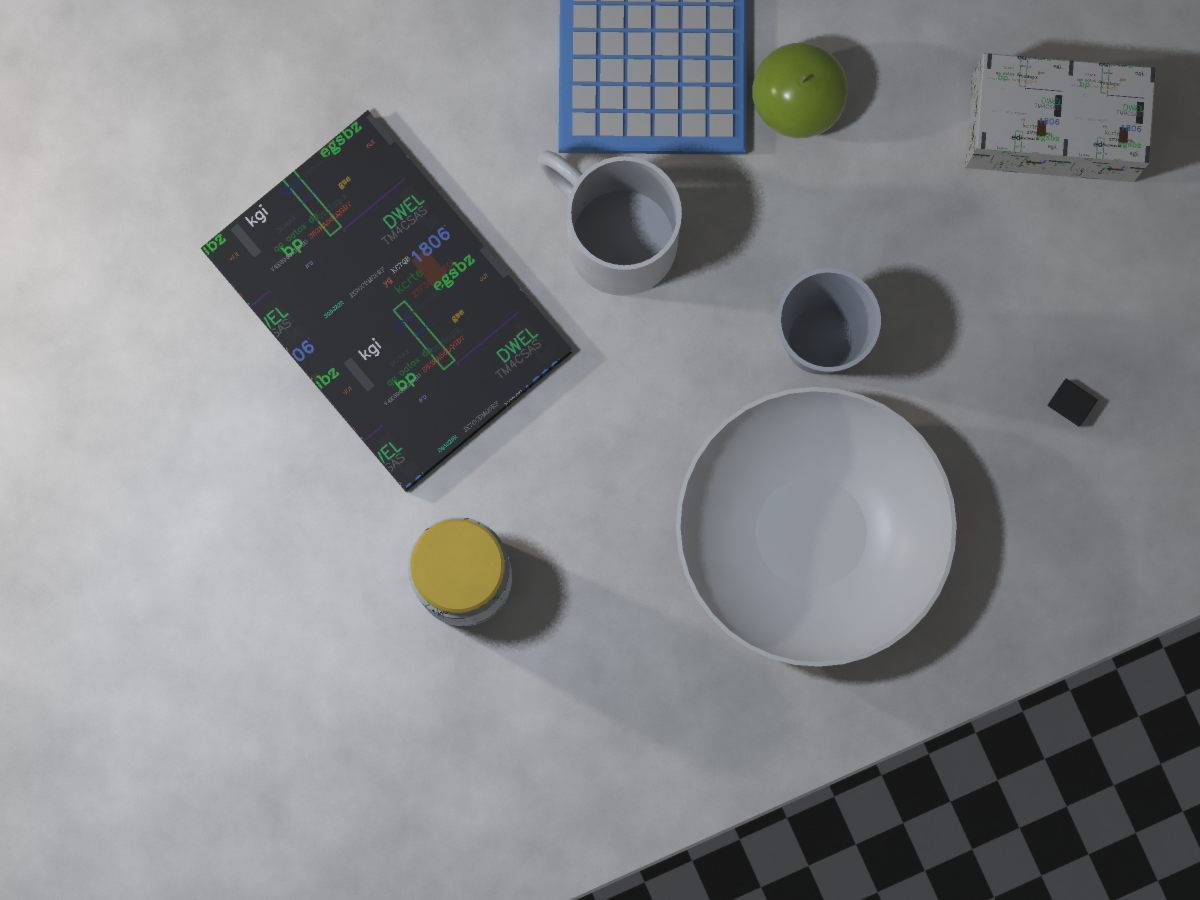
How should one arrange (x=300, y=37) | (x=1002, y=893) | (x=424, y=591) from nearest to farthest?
(x=424, y=591) → (x=300, y=37) → (x=1002, y=893)

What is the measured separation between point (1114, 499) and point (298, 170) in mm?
607

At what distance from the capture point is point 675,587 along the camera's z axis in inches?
93.89

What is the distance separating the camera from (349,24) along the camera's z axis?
2427 mm

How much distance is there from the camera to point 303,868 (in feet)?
7.753

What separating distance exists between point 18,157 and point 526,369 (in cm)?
38.5

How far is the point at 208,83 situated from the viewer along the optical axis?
2422mm

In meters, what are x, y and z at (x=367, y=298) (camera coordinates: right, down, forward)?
(-0.160, -0.104, 2.389)

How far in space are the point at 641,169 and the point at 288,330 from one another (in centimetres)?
27.1

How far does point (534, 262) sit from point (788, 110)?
0.206 meters

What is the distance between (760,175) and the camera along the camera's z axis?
241.6 centimetres

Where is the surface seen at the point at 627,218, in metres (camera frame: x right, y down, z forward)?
(0.019, -0.161, 2.409)

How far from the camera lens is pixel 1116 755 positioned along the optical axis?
10.865 ft

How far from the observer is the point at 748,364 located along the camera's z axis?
2402 millimetres

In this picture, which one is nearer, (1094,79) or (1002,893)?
(1094,79)

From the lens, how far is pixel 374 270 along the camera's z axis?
2.391 meters

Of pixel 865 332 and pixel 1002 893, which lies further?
pixel 1002 893
